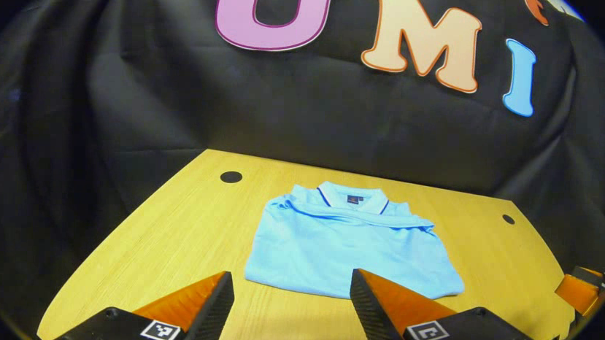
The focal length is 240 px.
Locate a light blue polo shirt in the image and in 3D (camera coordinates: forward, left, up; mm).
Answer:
(346, 245), at (376, -76, -146)

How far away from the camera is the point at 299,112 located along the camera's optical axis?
563 mm

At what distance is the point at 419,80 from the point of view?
1.598 feet

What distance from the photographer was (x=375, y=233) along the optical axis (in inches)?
16.26

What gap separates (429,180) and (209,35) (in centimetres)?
75.8

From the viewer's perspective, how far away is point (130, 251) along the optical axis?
279 millimetres

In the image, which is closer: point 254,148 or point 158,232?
point 158,232

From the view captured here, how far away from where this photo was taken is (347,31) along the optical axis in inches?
17.82

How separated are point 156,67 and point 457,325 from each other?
30.37 inches

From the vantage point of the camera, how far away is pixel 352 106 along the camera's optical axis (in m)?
0.541

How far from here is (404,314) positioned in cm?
8.2

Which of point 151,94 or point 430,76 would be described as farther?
point 151,94

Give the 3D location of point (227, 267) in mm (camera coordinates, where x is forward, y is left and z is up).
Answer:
(302, 110, -161)

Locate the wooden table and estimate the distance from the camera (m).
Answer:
(179, 233), 0.342 m

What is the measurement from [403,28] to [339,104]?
0.941 ft

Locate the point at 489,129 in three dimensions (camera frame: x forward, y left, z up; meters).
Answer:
(0.514, -0.548, 0.143)

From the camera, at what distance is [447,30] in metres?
0.409

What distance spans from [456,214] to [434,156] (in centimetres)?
19.1
